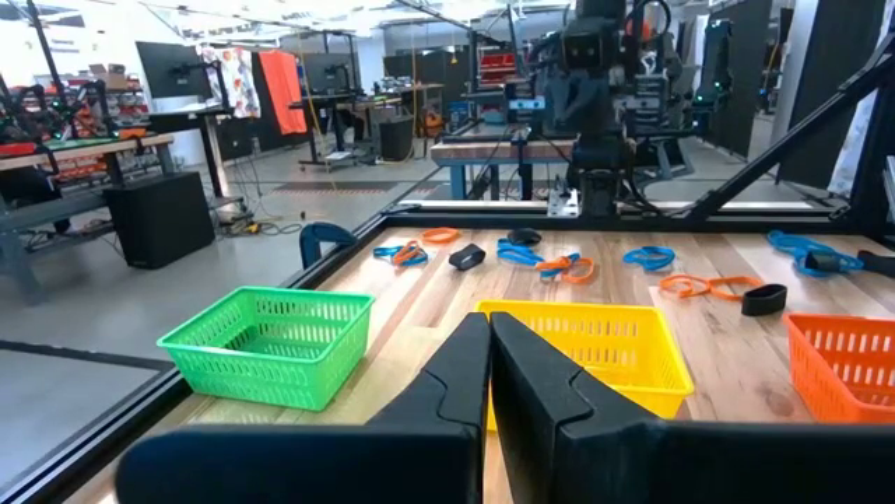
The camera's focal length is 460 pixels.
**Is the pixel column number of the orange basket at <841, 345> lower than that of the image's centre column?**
no

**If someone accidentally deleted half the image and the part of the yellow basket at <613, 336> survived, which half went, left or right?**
left

